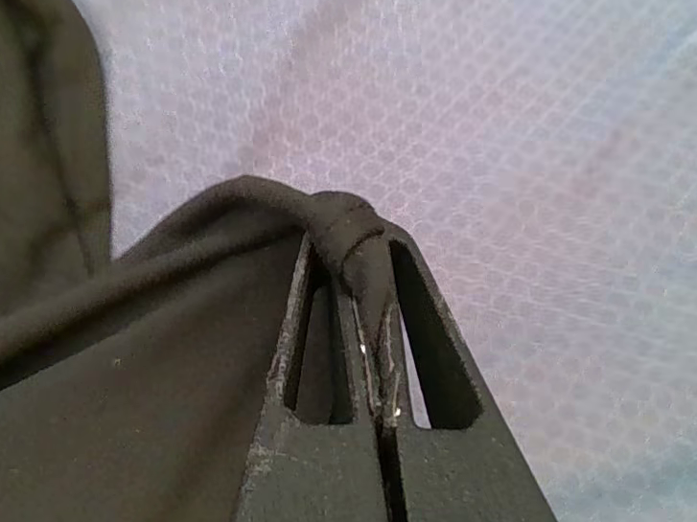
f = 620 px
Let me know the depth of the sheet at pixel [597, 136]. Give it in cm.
23.8
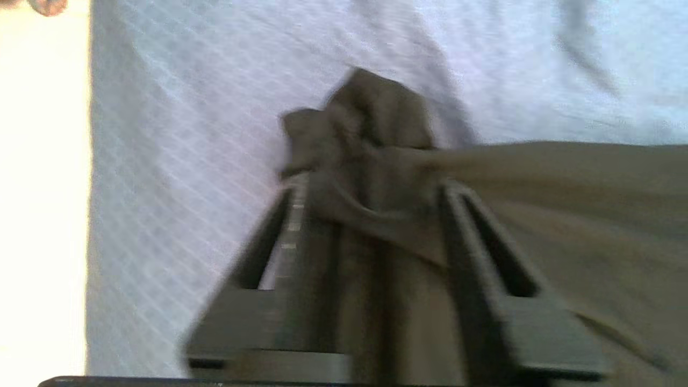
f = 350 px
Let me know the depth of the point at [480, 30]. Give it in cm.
21.7
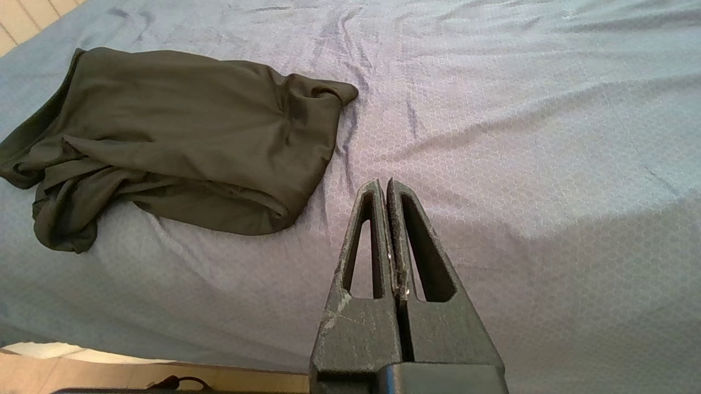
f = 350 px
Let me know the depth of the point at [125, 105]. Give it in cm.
37.8
